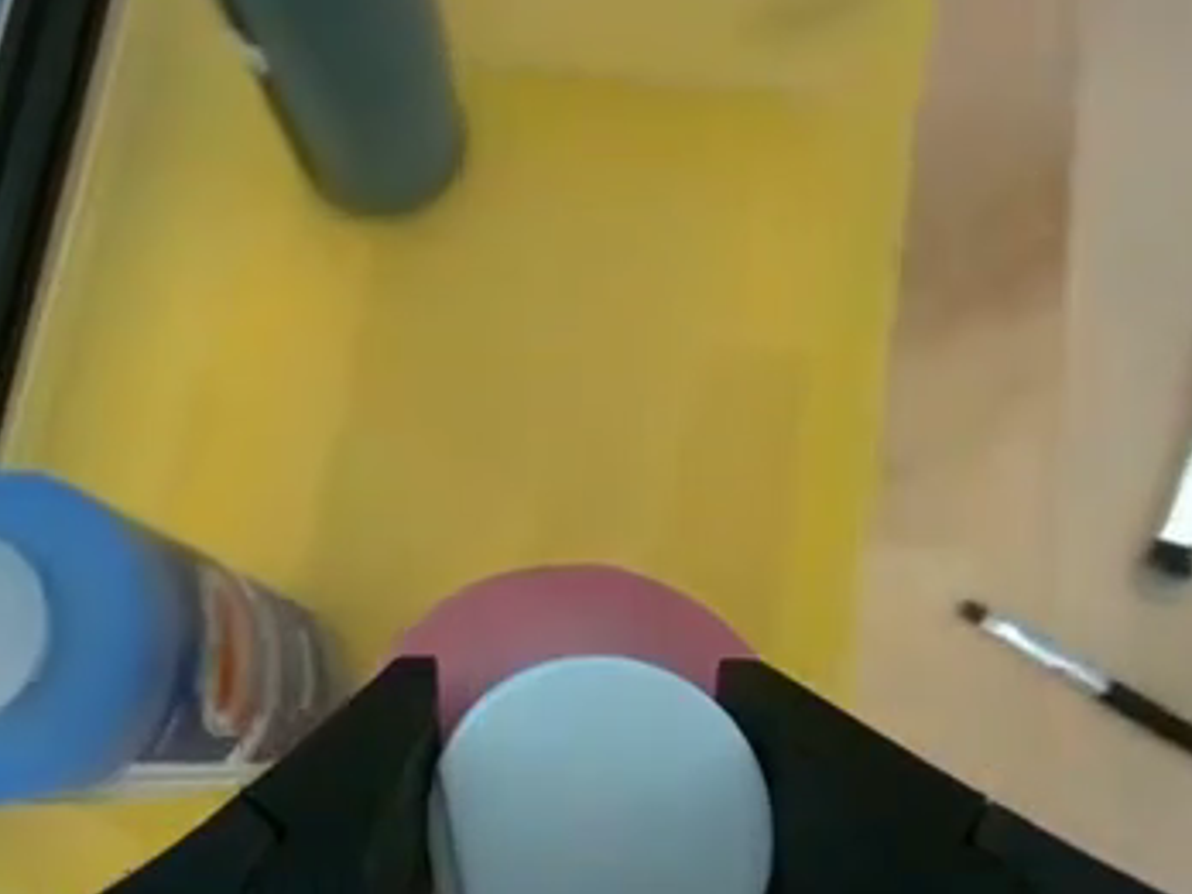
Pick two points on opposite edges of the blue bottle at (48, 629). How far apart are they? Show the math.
True span: about 4.7 cm
Edge pixels: (36, 474), (61, 795)
Span in the image = sqrt((61 - 36)^2 + (795 - 474)^2) = 322 px
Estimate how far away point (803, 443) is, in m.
0.292
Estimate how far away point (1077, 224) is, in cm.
29.6
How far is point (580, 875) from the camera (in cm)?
8.5
